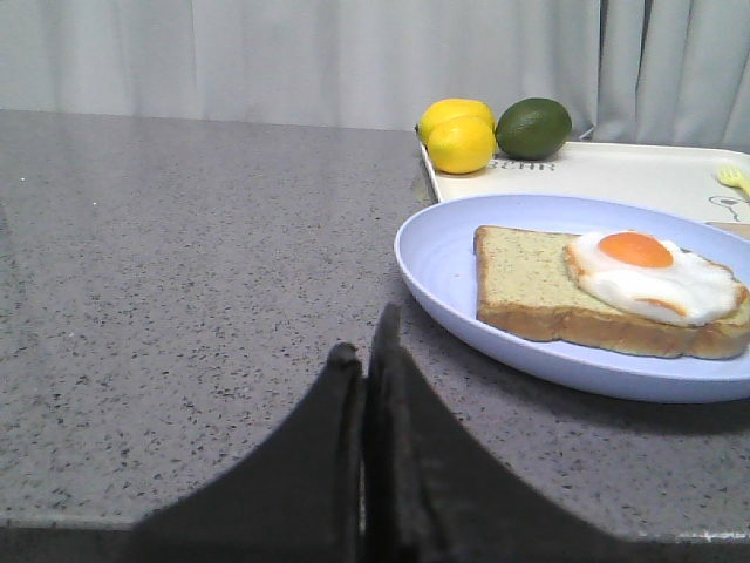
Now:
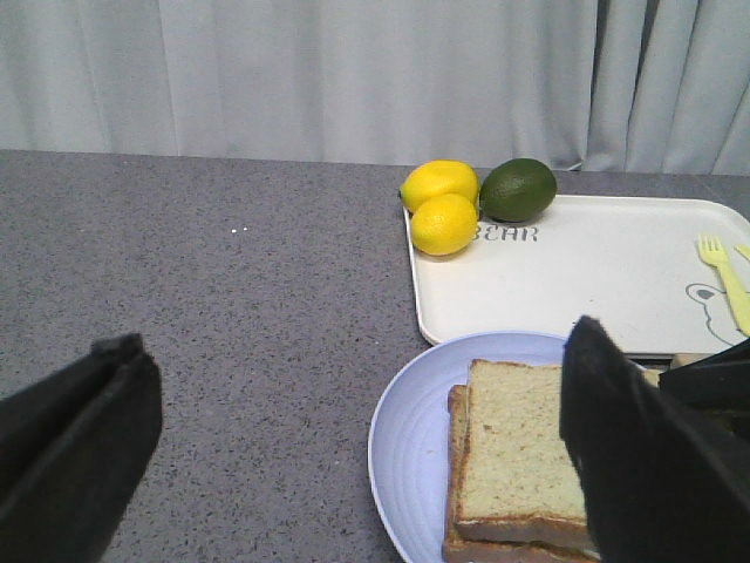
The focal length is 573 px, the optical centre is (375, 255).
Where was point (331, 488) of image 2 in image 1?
[355, 298]
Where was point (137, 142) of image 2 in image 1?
[160, 105]
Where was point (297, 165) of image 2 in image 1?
[313, 128]
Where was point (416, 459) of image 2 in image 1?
[443, 279]
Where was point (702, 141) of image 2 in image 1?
[710, 105]
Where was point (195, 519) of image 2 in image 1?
[212, 310]
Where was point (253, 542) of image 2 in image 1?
[274, 326]
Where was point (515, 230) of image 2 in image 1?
[531, 164]
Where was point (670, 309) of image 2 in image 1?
[696, 210]
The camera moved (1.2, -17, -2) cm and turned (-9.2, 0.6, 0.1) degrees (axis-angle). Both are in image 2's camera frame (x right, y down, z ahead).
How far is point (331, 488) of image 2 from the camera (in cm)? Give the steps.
Match in image 1: (355, 298)
Lens distortion: small
Without the rotation = (355, 298) rotated by (9.2, -0.6, -0.1) degrees = (349, 206)
Disparity in y = 206 - 488 = -282 px
Pixels from centre = 206 - 255 = -49 px
Depth = (focal length * move down - pixels from centre * move ahead) / disparity = (573 * (-17) - (-49) * (-2)) / (-282) = (-9741 - 98) / (-282) = -9839 / (-282) = 34.9 cm
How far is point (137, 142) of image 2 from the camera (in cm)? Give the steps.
Match in image 1: (160, 105)
Lens distortion: small
Without the rotation = (160, 105) rotated by (9.2, -0.6, -0.1) degrees = (140, 1)
Disparity in y = 1 - 142 = -141 px
Pixels from centre = 1 - 255 = -254 px
Depth = (focal length * move down - pixels from centre * move ahead) / disparity = (573 * (-17) - (-254) * (-2)) / (-141) = (-9741 - 508) / (-141) = -10249 / (-141) = 72.7 cm
